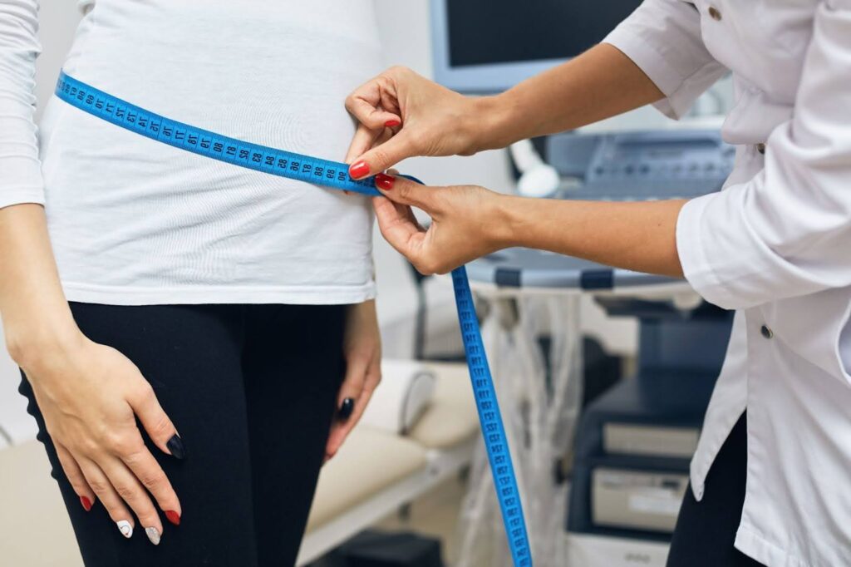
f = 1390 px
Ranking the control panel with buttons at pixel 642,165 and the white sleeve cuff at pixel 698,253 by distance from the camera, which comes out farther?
the control panel with buttons
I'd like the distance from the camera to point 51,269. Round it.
1.2 m
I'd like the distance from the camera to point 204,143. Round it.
1.3 m
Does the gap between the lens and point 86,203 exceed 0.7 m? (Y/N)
Y
